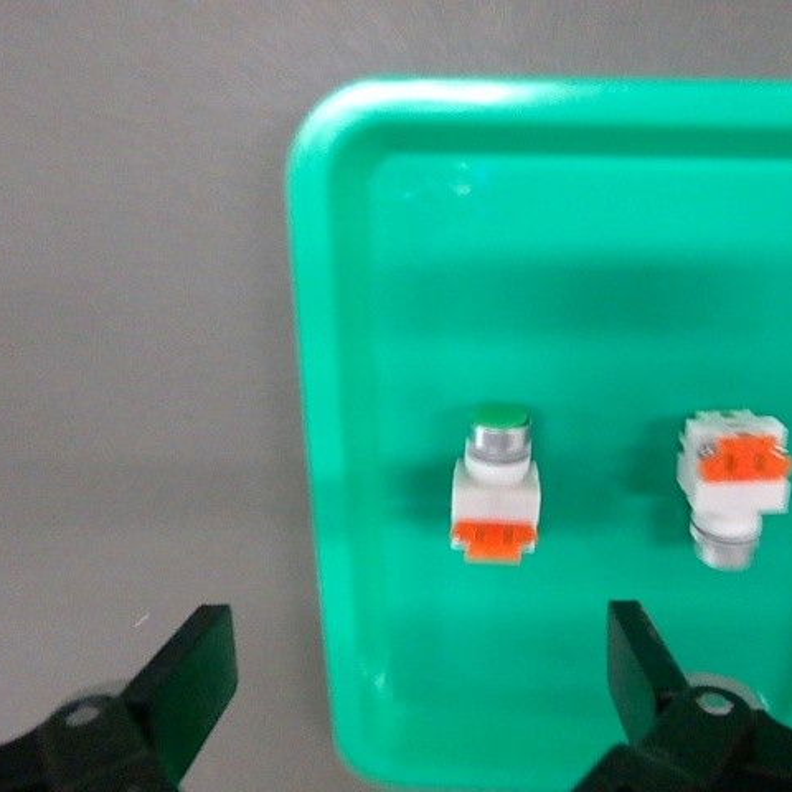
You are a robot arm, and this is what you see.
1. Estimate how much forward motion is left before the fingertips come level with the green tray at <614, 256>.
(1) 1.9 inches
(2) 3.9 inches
2
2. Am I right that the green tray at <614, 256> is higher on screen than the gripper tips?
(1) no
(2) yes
2
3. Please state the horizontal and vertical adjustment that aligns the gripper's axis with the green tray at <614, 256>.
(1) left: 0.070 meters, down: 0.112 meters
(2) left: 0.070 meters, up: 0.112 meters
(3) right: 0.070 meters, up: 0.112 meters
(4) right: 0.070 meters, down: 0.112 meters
3
